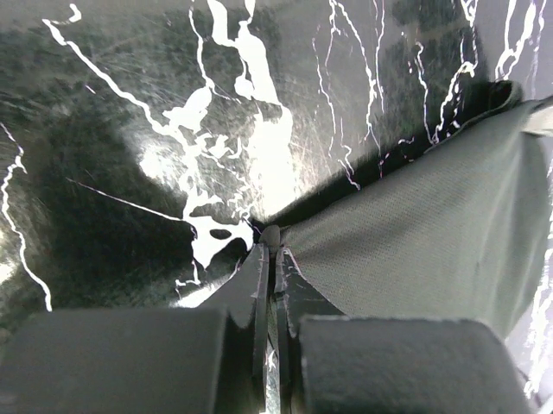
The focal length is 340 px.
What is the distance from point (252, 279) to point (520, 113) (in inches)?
8.65

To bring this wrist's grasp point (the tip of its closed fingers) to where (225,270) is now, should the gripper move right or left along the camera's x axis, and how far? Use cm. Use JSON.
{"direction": "left", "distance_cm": 2.1}

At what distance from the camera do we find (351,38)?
0.152 m

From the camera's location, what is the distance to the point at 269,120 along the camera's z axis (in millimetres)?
140

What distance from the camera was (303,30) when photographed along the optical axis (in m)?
0.138

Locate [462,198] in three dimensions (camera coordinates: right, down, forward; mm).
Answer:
(111, -7, 201)

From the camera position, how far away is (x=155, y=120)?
0.116 metres

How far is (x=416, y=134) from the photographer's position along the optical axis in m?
0.192

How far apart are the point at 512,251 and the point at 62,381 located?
0.318 metres

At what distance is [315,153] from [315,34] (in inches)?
2.00

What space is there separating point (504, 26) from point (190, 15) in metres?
0.209

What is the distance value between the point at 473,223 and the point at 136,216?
20.3 centimetres

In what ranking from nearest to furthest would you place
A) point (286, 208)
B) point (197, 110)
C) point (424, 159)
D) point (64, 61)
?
1. point (64, 61)
2. point (197, 110)
3. point (286, 208)
4. point (424, 159)

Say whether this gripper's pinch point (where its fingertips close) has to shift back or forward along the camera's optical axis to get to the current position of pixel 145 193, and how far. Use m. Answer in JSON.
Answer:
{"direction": "back", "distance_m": 0.029}

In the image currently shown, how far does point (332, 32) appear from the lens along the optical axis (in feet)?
0.479

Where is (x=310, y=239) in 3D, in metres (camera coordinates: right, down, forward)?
(0.015, 0.014, 0.158)

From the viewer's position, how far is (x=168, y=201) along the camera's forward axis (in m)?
0.125

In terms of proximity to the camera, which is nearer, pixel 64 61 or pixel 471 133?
pixel 64 61

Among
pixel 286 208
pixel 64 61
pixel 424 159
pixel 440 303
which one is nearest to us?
pixel 64 61

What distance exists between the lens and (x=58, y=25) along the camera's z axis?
0.314 feet

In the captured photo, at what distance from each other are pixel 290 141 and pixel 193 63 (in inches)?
2.01

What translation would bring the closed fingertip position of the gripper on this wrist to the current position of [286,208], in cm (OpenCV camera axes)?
(0.6, -2.0, 0.6)

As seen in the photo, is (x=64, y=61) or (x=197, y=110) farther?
(x=197, y=110)

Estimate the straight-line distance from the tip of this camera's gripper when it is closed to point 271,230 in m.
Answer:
0.010

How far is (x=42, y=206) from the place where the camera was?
0.342ft

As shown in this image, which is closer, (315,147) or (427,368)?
(427,368)

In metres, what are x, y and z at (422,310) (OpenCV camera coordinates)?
(0.092, 0.064, 0.212)
